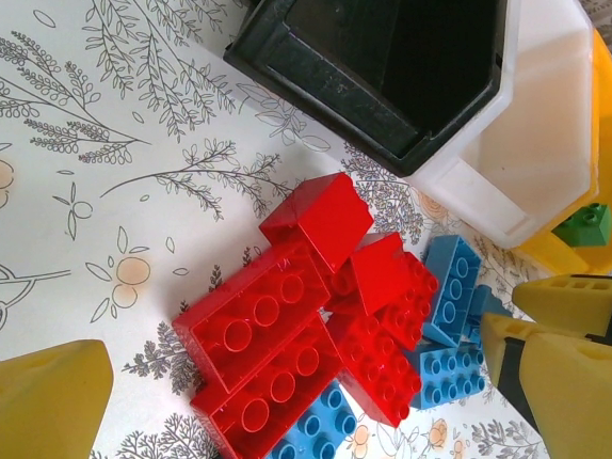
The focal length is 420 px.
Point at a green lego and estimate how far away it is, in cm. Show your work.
Location: (589, 228)
Edges: (569, 245), (611, 212)
Size in the image = √((611 − 569)² + (245 − 212)²) = 53 px
Actual size ≈ 4.0 cm
Depth = focal length × actual size / size in the image = 420 × 4.0 / 53 = 31.7 cm
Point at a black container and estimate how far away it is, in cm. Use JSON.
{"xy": [379, 40], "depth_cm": 27.4}
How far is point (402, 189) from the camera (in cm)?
27.6
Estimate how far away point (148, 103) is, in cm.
17.6
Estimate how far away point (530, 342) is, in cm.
9.1
